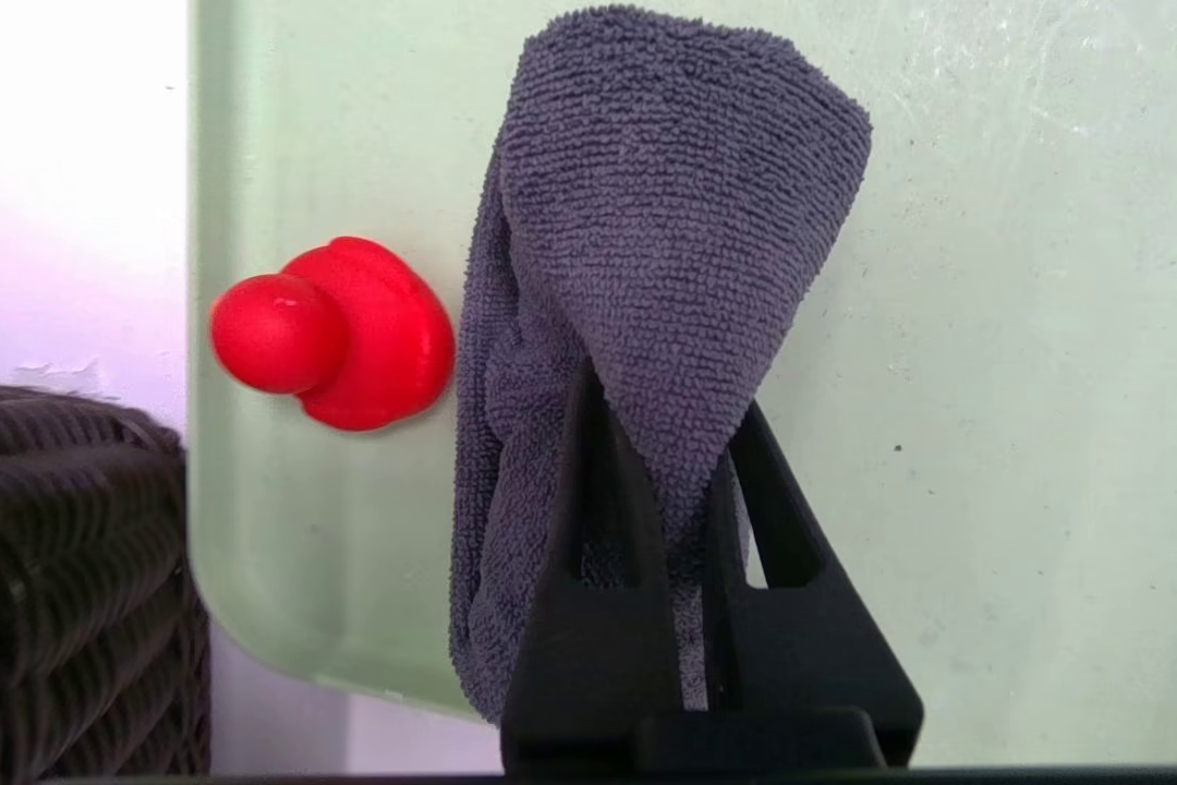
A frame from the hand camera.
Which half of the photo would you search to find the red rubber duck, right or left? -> left
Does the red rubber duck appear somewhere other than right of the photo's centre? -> yes
